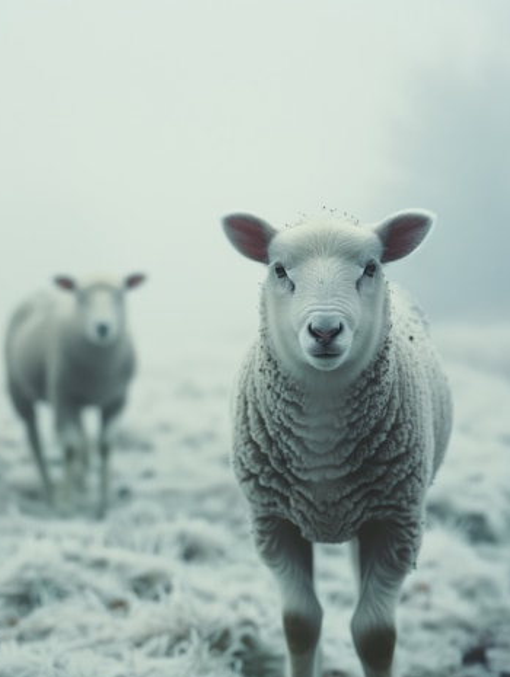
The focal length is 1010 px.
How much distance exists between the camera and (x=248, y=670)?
7.51 ft

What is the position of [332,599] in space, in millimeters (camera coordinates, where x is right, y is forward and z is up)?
(212, 2718, -709)

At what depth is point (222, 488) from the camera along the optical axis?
12.2 ft

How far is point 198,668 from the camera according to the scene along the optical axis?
7.17 feet

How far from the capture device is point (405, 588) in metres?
2.85

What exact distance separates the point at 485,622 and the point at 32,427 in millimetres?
2449

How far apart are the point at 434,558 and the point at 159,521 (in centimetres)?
104

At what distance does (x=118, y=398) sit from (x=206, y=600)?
1830 millimetres

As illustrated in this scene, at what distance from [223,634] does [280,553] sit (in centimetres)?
59

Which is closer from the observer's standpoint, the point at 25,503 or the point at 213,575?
the point at 213,575

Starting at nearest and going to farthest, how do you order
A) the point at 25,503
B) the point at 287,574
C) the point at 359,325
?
the point at 359,325 < the point at 287,574 < the point at 25,503

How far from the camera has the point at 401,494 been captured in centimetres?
173

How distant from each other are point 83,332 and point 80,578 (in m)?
1.67

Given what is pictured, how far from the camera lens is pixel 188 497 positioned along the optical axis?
12.3 feet

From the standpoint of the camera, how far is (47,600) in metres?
2.56

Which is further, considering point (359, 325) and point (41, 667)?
point (41, 667)

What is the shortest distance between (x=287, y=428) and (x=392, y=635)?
432 millimetres

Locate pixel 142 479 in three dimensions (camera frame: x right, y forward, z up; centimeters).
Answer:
(-47, 416, -59)

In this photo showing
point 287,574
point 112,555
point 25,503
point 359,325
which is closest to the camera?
point 359,325

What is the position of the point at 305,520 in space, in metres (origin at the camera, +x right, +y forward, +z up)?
(0.09, 1.75, -0.32)

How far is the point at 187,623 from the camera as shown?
234 cm

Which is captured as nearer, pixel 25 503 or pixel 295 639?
pixel 295 639

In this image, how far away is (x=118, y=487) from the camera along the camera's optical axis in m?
4.22
